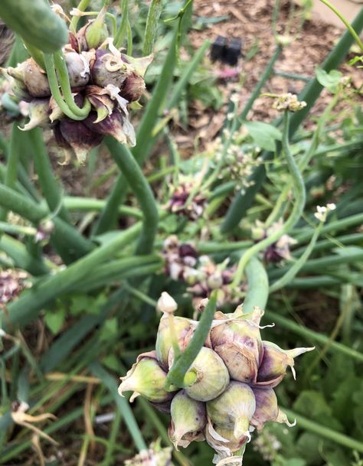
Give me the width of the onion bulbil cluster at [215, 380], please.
6 cm

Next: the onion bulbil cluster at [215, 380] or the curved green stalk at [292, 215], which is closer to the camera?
the onion bulbil cluster

